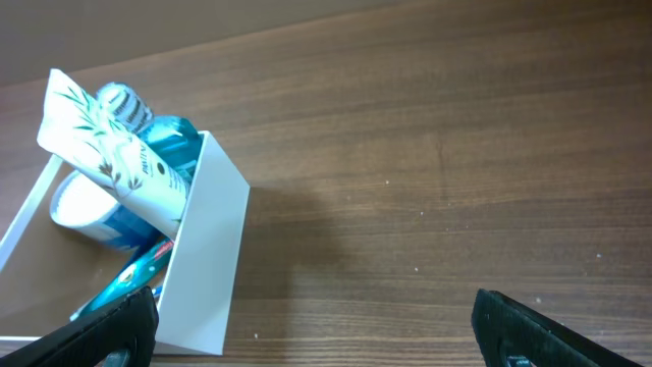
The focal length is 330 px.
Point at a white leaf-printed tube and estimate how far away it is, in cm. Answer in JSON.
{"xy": [83, 134], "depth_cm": 20.2}
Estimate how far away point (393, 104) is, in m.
0.423
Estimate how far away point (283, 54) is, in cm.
53.3
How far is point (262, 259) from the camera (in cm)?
34.3
